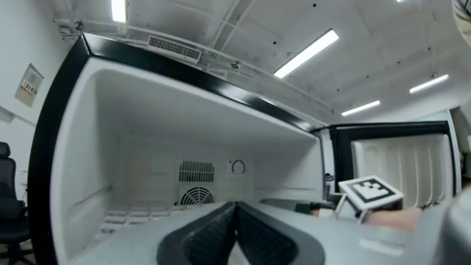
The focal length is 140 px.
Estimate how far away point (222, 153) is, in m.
0.364
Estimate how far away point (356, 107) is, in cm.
381.5
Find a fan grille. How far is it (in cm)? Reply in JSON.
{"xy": [198, 196], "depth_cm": 30.1}
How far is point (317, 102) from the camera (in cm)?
406.0
